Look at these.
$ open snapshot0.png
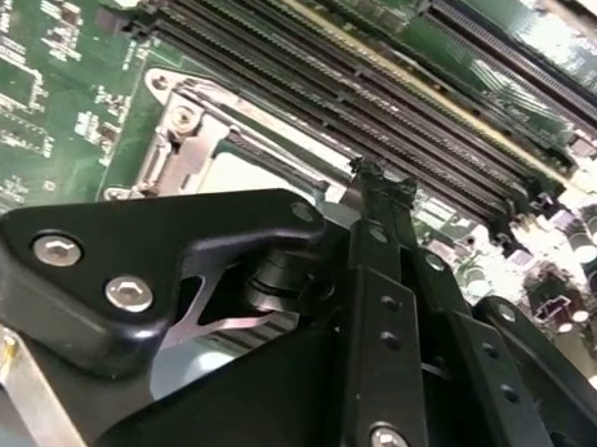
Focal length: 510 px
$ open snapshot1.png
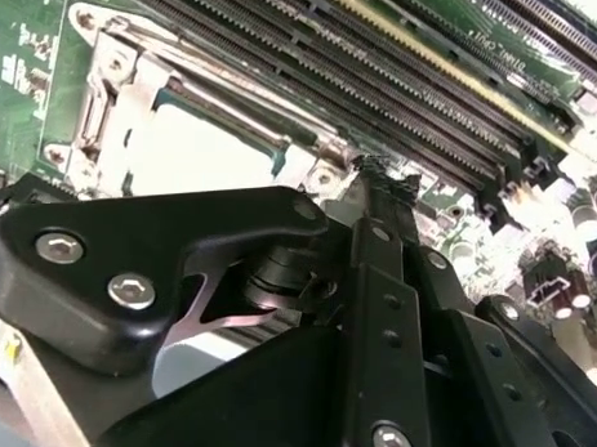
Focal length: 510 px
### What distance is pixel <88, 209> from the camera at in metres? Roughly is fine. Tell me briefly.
Roughly 0.08m.

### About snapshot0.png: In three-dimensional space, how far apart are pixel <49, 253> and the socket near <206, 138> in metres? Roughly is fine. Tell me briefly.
I'd say 0.11m.

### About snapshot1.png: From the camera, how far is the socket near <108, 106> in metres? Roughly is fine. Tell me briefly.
Estimated at 0.16m.

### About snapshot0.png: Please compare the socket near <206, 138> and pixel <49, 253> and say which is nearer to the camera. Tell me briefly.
The closer one is pixel <49, 253>.

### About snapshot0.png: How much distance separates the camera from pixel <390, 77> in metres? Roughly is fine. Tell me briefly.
Estimated at 0.16m.

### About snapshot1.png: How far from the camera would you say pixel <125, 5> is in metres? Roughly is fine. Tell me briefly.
It's about 0.14m away.

